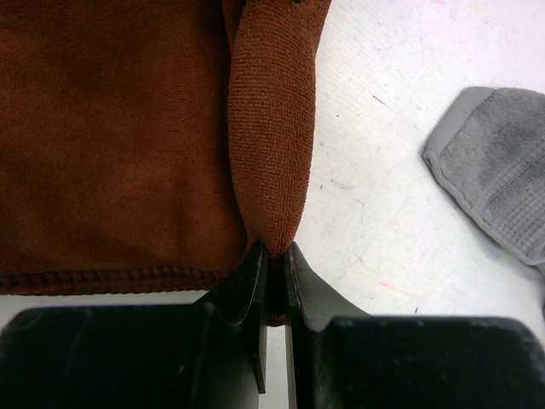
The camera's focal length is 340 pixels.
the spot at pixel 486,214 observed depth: 237 millimetres
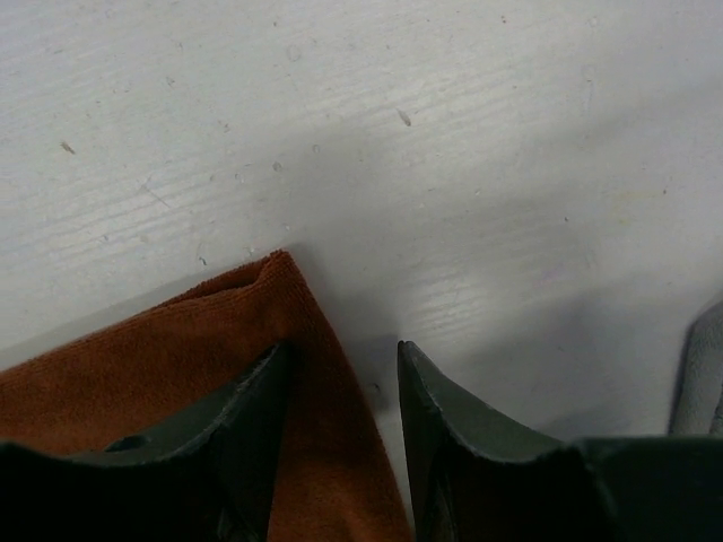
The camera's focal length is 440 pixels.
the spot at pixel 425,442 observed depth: 85 millimetres
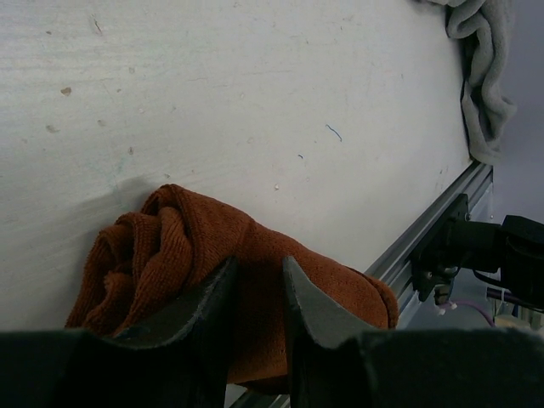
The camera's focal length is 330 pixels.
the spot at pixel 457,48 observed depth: 447 millimetres
